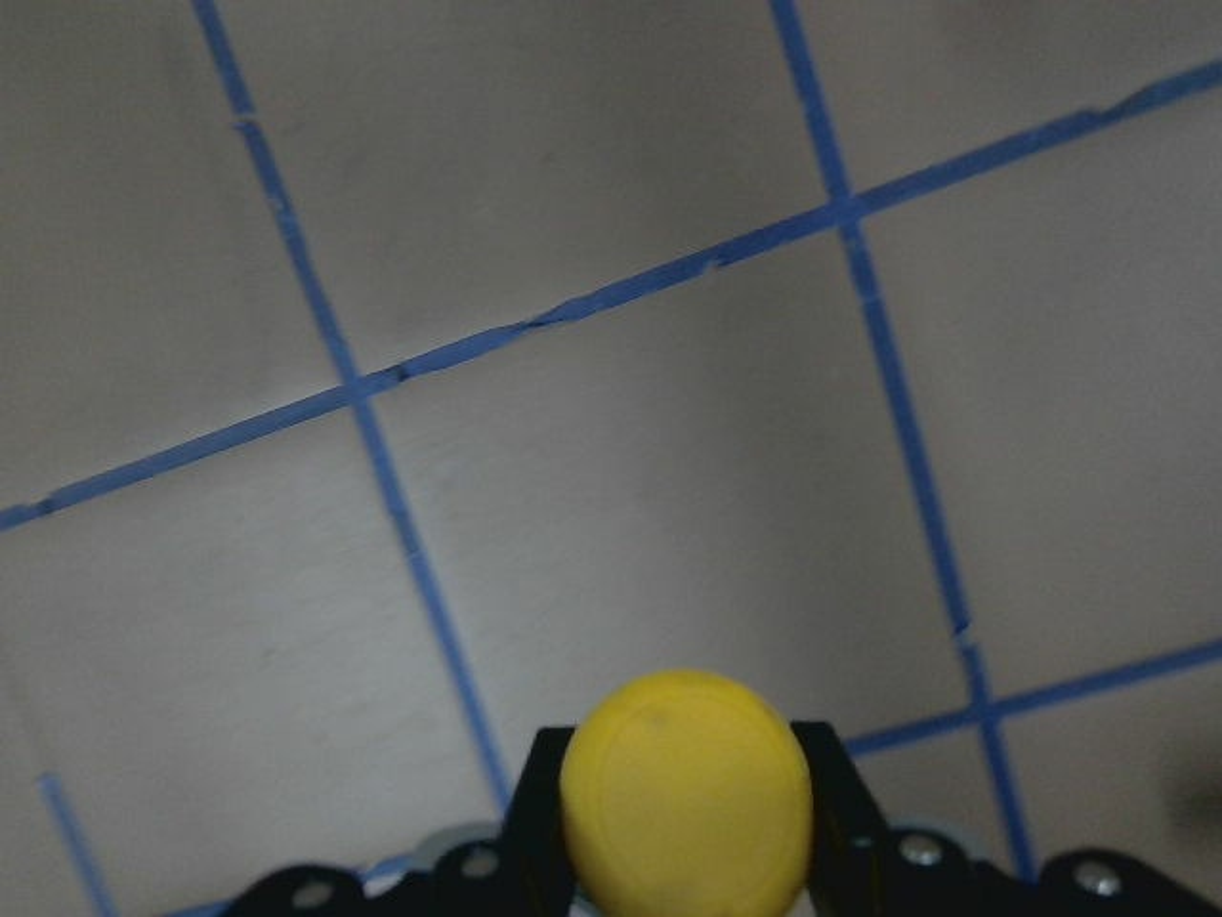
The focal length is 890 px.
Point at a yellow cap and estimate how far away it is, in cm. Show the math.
Position in the image: (684, 778)
Edge pixels: (562, 793), (810, 793)
Size in the image = 810 − 562 = 248 px
True size ≈ 3.8 cm
Distance from the camera = focal length × true size / size in the image = 890 × 3.8 / 248 = 13.6 cm
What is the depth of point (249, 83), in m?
0.404
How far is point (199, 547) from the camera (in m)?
0.454
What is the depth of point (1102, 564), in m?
0.400
